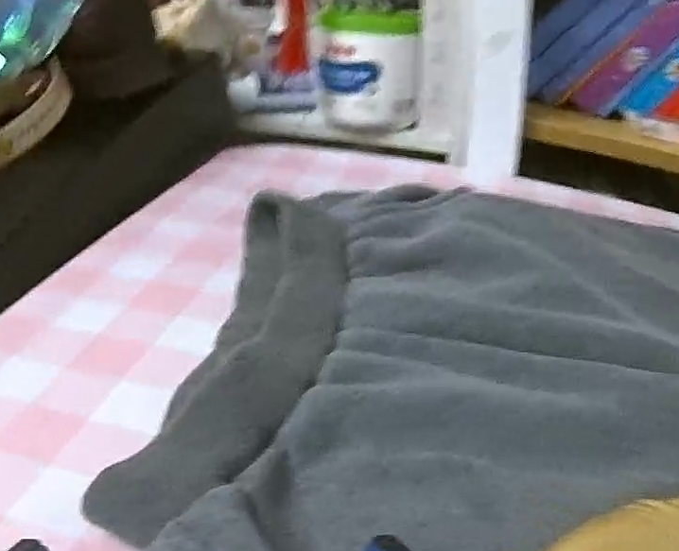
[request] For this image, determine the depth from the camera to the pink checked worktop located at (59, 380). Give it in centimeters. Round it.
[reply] 25 cm
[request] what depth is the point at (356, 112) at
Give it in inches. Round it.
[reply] 23 in
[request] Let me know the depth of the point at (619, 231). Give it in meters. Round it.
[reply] 0.38 m
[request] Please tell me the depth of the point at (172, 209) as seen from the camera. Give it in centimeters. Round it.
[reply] 41 cm
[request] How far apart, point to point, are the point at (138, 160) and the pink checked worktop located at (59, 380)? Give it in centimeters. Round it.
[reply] 21 cm
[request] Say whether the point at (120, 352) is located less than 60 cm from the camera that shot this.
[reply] Yes
